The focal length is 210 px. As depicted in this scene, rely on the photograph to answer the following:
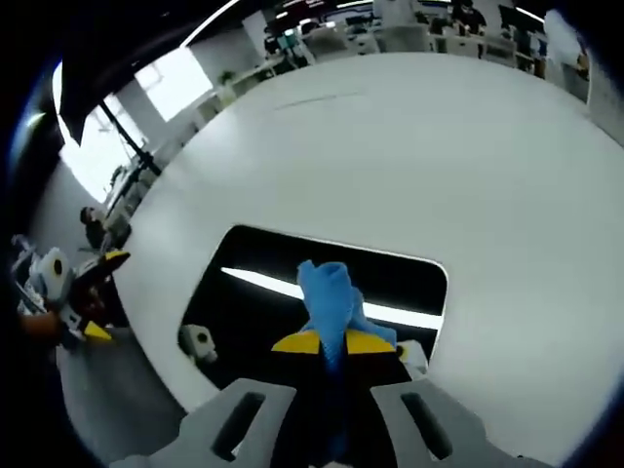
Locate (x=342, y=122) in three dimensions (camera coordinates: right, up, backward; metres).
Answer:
(0.034, 0.187, -0.293)

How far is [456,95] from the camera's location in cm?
26.3

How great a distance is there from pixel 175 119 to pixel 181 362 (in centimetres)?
510.6

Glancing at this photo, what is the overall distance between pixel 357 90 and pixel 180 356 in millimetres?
562

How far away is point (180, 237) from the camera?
0.910ft

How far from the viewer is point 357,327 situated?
10.0 cm

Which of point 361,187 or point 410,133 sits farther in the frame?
point 410,133

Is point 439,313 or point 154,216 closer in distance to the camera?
point 439,313

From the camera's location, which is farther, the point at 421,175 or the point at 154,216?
the point at 154,216

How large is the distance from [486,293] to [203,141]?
2.542ft

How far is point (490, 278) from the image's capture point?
11.6cm

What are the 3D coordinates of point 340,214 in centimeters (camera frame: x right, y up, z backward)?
(1.8, 2.2, -19.3)

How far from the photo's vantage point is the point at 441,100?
26.0 cm

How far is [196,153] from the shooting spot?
0.508m

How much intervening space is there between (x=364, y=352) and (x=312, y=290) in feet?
0.160

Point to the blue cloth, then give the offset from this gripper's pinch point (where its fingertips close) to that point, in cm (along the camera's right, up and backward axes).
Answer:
[330, 297], offset (-0.7, 2.4, 2.0)

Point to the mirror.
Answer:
[263,258]

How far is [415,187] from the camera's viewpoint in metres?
0.182

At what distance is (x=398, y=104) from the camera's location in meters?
0.283
